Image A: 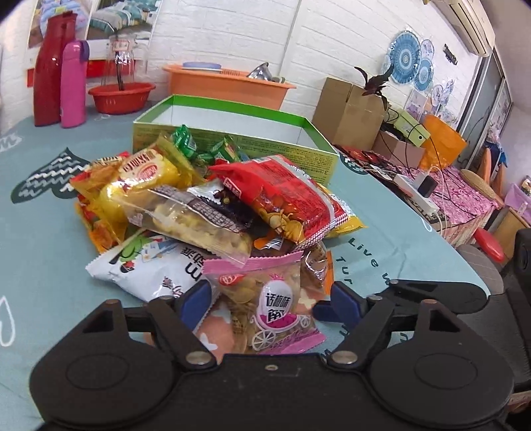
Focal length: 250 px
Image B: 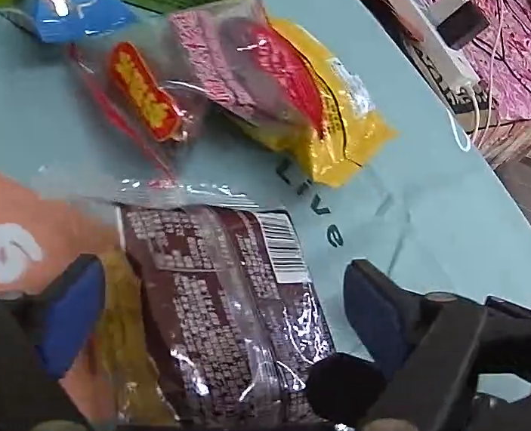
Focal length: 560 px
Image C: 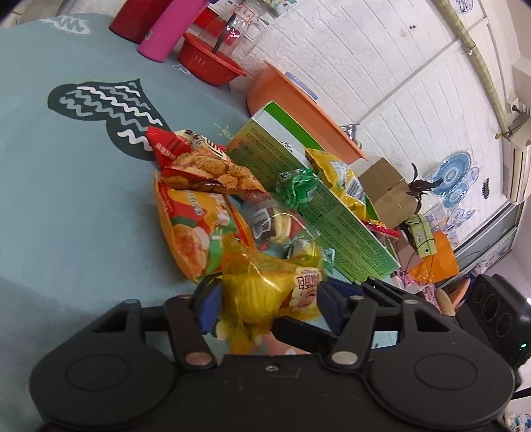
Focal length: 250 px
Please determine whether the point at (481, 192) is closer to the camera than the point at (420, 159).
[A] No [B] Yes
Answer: A
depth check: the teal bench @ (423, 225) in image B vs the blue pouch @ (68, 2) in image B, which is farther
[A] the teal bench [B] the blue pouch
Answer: A
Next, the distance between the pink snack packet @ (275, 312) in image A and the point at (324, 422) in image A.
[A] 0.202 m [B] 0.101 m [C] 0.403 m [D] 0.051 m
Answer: B
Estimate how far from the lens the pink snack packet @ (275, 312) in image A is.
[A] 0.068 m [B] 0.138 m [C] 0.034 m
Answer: B
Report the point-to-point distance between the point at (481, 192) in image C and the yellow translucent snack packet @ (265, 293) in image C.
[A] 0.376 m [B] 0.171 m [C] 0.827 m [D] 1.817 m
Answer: D
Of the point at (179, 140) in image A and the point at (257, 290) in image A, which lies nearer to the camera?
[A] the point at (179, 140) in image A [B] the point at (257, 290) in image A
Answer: B
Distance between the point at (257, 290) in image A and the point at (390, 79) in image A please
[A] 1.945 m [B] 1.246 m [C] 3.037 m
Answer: B
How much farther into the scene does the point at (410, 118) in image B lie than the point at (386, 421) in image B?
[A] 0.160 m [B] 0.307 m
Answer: B
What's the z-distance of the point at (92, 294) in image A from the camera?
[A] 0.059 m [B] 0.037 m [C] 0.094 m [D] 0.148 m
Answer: D
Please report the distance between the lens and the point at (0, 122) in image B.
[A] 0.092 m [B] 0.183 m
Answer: B
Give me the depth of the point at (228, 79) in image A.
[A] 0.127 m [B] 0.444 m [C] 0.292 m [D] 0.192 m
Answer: B
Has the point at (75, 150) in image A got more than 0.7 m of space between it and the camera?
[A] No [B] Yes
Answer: A
